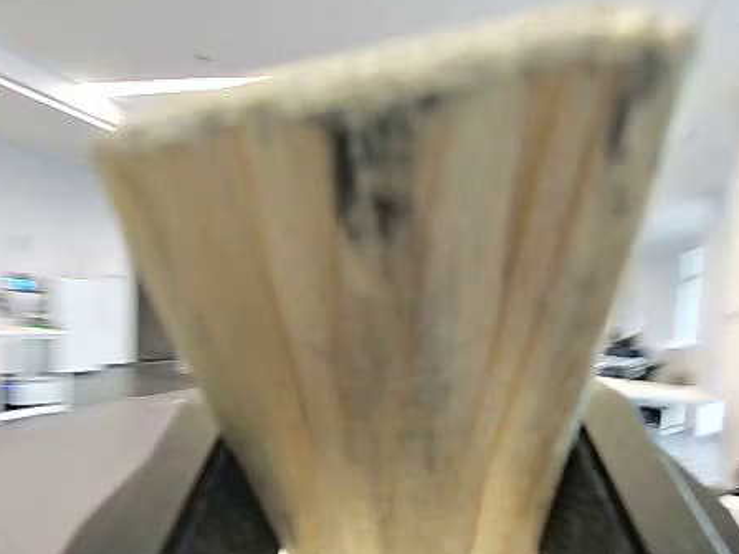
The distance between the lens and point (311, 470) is 2.4 inches.
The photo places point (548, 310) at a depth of 2.1 inches.
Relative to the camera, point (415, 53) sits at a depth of 1.8 inches.
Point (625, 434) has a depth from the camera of 2.4 inches.
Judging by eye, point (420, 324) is 2.1 inches from the camera.
